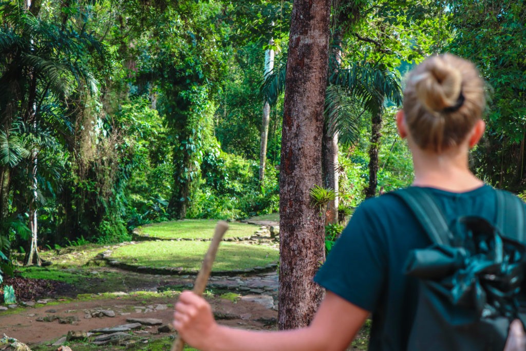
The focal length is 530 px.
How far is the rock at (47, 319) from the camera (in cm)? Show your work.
Endpoints: (36, 319), (58, 318)
True span ≈ 32.4 cm
Span in the image = √((58 - 36)² + (319 - 318)²) = 22 px
Distance from the camera = focal length × true span / span in the image = 530 × 32.4 / 22 = 780.5 cm
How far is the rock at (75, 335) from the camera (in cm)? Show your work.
Endpoints: (66, 336), (88, 334)
True span ≈ 26.3 cm
Span in the image = √((88 - 66)² + (336 - 334)²) = 22 px
Distance from the camera = focal length × true span / span in the image = 530 × 26.3 / 22 = 633.6 cm
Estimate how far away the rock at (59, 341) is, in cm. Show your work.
Endpoints: (51, 345), (66, 337)
True span ≈ 20.2 cm
Span in the image = √((66 - 51)² + (345 - 337)²) = 17 px
Distance from the camera = focal length × true span / span in the image = 530 × 20.2 / 17 = 629.8 cm
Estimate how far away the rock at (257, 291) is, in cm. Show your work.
Endpoints: (249, 290), (263, 292)
True span ≈ 24.7 cm
Span in the image = √((263 - 249)² + (292 - 290)²) = 14 px
Distance from the camera = focal length × true span / span in the image = 530 × 24.7 / 14 = 935.1 cm
